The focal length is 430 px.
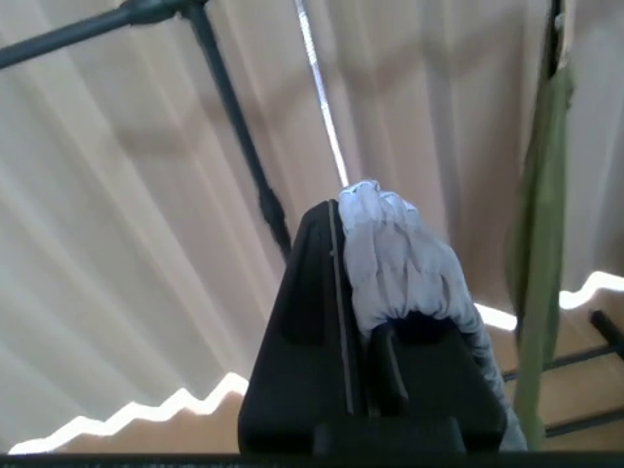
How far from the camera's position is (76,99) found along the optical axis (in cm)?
71.8

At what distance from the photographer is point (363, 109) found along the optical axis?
81.5cm

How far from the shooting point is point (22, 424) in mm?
1265

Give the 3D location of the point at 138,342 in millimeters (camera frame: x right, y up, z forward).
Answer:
(-459, -286, 1120)

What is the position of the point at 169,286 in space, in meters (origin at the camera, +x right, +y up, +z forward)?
(-0.352, -0.129, 1.050)

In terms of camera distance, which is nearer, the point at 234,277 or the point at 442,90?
the point at 442,90

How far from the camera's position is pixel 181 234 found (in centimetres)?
91.6

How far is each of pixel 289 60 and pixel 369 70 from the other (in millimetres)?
150

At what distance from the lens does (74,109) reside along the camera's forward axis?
0.733 metres

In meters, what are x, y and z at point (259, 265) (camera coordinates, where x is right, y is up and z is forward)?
(-0.123, -0.073, 0.999)

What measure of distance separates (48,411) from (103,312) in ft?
1.563

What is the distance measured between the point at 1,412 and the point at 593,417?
158.5 centimetres

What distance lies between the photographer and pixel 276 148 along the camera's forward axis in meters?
0.875

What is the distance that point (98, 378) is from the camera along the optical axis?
1.187m

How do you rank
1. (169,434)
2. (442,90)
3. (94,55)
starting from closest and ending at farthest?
(94,55) → (442,90) → (169,434)

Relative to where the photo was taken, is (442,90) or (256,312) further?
(256,312)

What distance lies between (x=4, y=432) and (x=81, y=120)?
109.3 cm

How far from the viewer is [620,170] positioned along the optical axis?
1004 millimetres

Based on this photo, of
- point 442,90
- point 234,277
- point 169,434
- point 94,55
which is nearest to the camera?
point 94,55

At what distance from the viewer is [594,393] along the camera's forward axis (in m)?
1.051

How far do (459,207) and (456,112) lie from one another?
248 mm

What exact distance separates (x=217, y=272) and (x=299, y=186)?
0.950 ft
